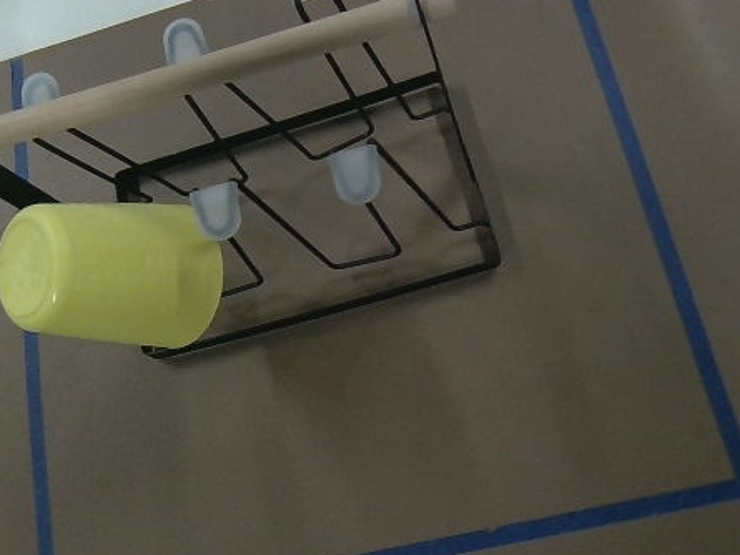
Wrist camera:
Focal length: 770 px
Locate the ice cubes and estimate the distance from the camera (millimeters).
I can't spot any ice cubes.
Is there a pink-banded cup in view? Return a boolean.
false
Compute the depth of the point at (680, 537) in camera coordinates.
401 mm
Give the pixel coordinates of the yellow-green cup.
(115, 273)
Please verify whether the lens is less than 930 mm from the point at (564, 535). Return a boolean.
true
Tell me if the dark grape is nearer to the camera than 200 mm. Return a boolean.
I don't see a dark grape.
